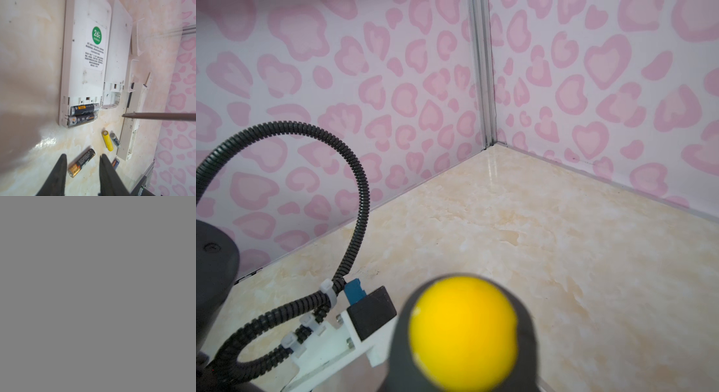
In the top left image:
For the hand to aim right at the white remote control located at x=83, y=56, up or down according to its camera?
Up.
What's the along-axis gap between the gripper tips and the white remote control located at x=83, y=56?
0.048 metres.
